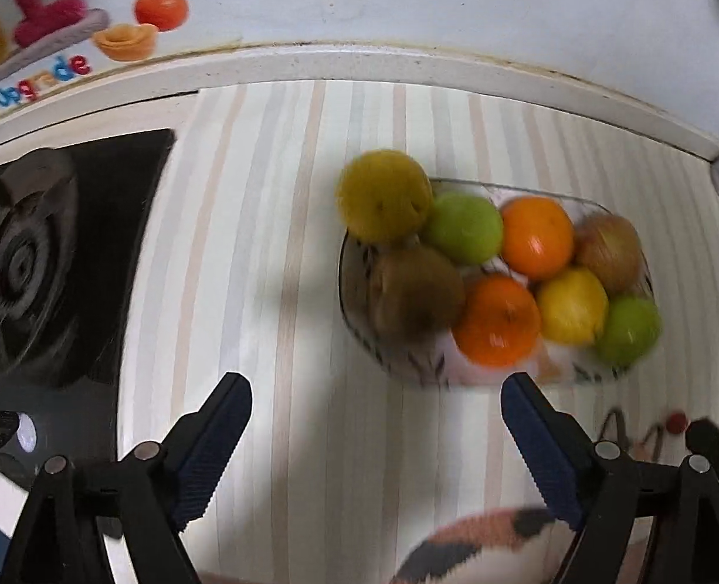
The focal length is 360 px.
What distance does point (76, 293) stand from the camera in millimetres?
264

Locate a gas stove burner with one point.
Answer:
[20, 265]

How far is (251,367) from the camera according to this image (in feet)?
0.85

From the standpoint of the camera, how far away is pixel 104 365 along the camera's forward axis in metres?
0.25

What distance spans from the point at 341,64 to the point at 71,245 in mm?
326

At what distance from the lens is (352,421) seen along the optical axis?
25.0 cm

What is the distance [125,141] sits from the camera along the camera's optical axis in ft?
1.02

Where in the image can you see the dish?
(419, 371)

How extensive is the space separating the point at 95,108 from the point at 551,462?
1.767 ft

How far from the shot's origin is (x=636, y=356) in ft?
0.70

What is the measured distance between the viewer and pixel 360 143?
0.31m

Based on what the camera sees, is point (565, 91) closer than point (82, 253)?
No

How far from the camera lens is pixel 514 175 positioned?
0.30 m

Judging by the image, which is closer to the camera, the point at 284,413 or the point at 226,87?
the point at 284,413

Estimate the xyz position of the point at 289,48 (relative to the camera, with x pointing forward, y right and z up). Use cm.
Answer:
(29.3, -7.3, 24.0)

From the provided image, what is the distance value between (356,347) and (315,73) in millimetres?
276

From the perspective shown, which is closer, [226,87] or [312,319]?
[312,319]

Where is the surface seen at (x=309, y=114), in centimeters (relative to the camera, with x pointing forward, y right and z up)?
(31.9, -5.0, 17.2)

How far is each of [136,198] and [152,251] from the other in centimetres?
6.3
